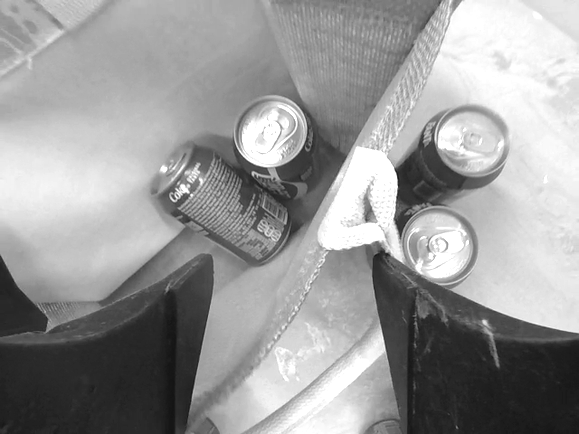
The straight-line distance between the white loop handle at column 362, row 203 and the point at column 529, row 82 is 37.2 cm.
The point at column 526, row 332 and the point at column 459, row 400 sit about 2.1 cm from each other.
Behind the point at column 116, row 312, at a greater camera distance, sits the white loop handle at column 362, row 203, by 2.9 cm.
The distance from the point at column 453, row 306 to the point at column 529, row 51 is 41.4 cm.
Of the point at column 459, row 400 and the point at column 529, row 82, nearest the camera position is the point at column 459, row 400.
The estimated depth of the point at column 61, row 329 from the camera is 7.6 cm.
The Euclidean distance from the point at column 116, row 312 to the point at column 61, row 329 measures 1.3 cm.
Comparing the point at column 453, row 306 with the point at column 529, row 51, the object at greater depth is the point at column 529, row 51.
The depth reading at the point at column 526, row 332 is 6.8 cm.
